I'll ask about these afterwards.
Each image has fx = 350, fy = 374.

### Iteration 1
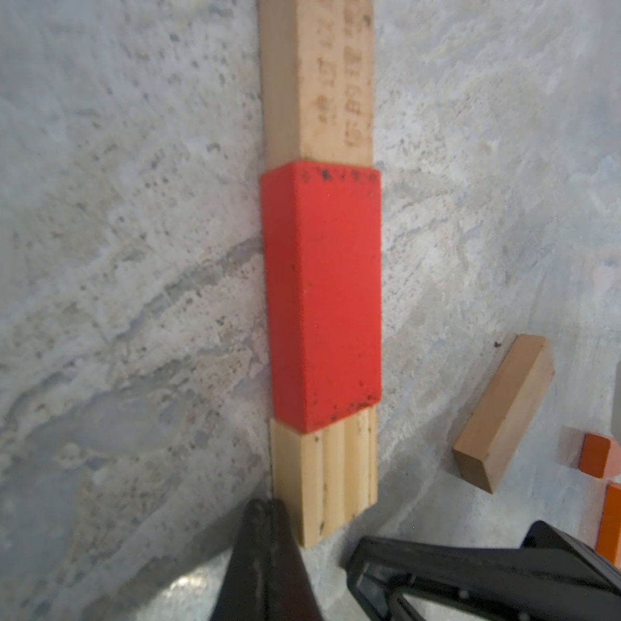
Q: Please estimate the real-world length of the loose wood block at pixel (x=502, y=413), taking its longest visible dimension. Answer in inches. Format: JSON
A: {"result_in": 3.0}
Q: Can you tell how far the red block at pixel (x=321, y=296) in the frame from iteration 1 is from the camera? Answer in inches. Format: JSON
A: {"result_in": 3.2}

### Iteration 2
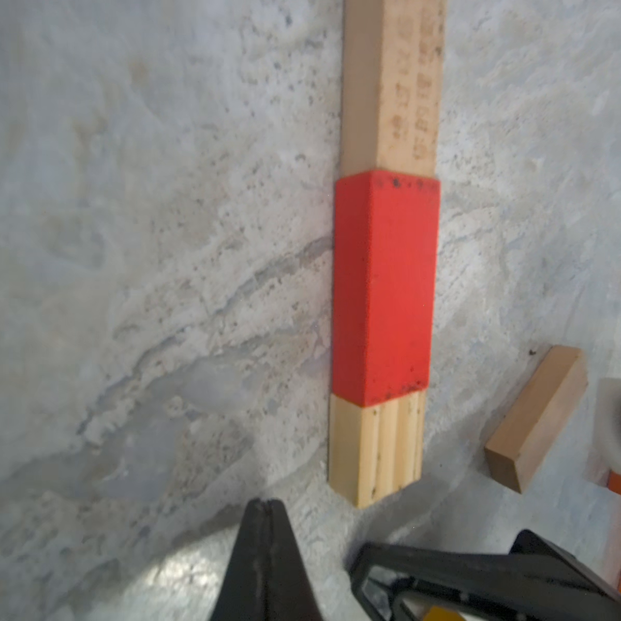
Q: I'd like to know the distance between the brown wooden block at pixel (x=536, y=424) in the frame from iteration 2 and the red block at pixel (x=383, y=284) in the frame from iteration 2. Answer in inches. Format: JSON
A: {"result_in": 5.0}
